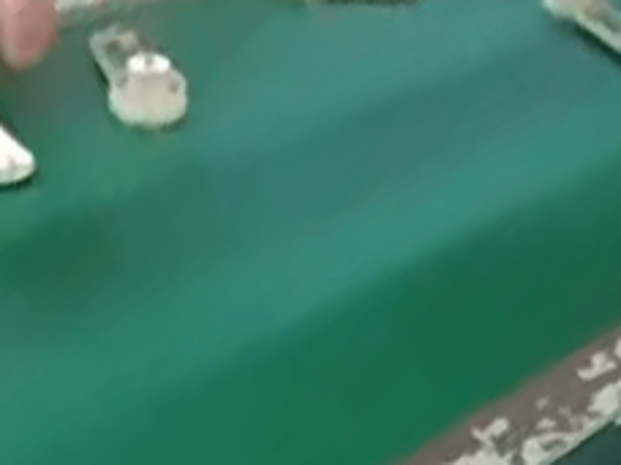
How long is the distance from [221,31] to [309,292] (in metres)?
0.27

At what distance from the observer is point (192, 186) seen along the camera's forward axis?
776 mm

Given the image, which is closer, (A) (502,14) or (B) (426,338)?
(B) (426,338)

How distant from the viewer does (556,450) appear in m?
0.61

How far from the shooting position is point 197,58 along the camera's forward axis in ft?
2.89

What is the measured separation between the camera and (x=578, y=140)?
0.79 m

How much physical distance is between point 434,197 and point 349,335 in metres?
0.10

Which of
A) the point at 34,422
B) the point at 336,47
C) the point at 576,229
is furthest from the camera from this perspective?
the point at 336,47

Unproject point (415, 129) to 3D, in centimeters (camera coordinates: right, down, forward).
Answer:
(5.5, -5.5, 82.3)

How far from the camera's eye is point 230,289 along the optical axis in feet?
2.30

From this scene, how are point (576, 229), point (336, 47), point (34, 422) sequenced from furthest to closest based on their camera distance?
1. point (336, 47)
2. point (576, 229)
3. point (34, 422)

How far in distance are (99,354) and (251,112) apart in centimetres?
20.4

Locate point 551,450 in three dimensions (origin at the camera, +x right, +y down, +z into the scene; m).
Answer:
(0.096, 0.087, 0.610)

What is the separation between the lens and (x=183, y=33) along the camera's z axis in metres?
0.90

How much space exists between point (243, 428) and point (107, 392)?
6.0 cm

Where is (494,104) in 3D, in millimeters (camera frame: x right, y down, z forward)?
(101, -70, 851)

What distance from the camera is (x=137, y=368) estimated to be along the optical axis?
674 mm

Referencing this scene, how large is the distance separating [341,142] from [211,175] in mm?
74

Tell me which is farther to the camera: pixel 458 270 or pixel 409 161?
pixel 409 161

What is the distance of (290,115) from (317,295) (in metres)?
0.17

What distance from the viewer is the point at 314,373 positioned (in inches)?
26.69

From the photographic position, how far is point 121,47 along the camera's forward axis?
0.87 meters

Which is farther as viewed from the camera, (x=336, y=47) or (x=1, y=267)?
(x=336, y=47)
